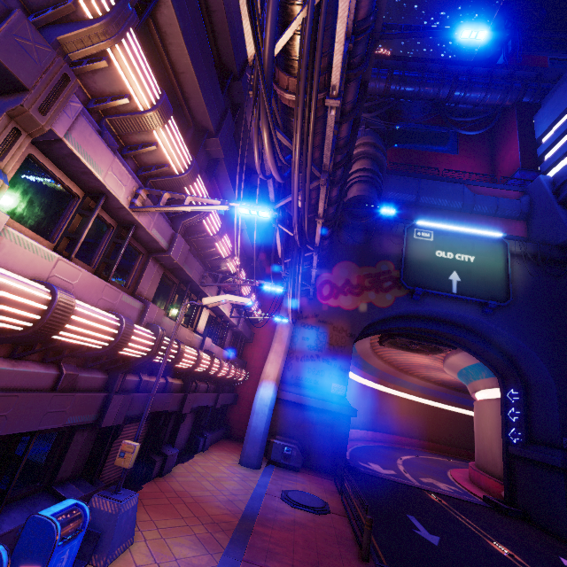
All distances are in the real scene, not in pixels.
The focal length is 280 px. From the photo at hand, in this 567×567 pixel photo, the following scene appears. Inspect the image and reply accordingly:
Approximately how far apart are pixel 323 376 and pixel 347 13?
1842 cm

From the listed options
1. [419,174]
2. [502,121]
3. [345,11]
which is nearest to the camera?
[345,11]

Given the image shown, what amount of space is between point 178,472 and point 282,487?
15.2 feet

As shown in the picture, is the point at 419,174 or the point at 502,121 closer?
the point at 419,174

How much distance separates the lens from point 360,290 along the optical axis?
2175 cm

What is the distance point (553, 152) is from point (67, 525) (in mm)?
44785

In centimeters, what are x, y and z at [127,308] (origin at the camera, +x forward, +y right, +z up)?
(714, -394, -64)

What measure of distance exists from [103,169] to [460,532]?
64.8 feet

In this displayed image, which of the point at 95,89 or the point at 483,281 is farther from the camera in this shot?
the point at 483,281

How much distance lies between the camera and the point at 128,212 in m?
6.61

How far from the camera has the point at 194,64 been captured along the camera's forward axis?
26.2ft

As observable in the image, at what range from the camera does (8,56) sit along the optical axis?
353 cm

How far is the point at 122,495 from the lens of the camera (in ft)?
21.1

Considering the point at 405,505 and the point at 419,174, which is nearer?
the point at 405,505

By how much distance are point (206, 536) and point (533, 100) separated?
51.8m

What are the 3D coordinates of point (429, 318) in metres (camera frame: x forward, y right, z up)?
(22.97, 11.81, -2.84)

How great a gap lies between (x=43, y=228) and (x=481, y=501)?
1134 inches

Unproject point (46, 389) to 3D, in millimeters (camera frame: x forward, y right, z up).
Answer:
(5637, -4712, -2105)

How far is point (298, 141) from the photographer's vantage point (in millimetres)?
6316

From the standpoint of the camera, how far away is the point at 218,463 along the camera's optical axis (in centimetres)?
1400

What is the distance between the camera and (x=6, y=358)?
493 centimetres

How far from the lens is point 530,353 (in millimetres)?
19766

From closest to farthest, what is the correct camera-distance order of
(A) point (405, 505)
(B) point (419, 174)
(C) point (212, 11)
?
1. (C) point (212, 11)
2. (A) point (405, 505)
3. (B) point (419, 174)
